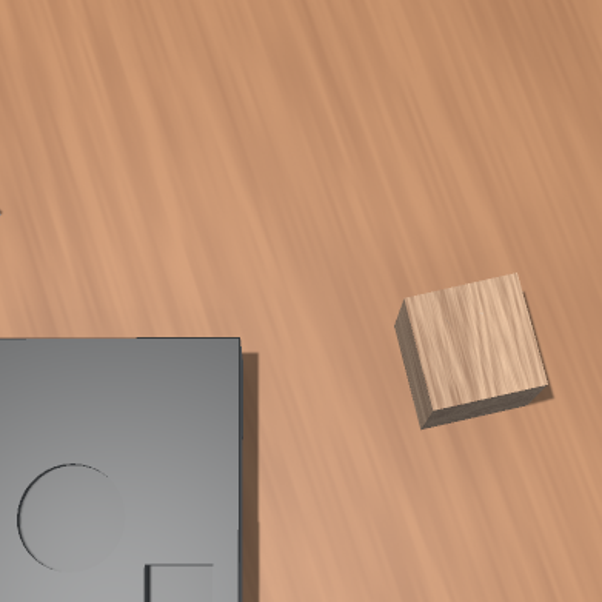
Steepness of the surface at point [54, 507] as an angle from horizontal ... 0°
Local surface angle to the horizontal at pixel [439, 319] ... 0°
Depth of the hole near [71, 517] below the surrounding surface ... 0.5 cm
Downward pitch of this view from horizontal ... 76°
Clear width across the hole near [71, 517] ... 3.5 cm
